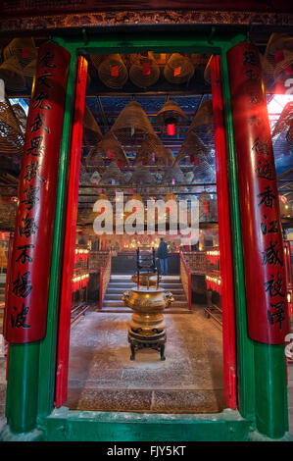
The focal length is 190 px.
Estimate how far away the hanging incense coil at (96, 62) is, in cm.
312.3
